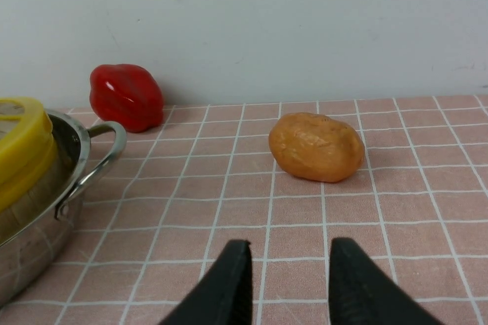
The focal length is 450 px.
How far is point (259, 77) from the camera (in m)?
0.575
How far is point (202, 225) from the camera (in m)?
0.383
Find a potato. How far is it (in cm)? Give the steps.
Location: (316, 145)
Endpoints: (268, 140), (363, 154)
Size in the image = √((363 - 268)² + (154 - 140)²) = 96 px
Physical size ≈ 8.9 cm
Depth = focal length × physical size / size in the image = 450 × 8.9 / 96 = 41.7 cm
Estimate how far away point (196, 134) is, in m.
0.520
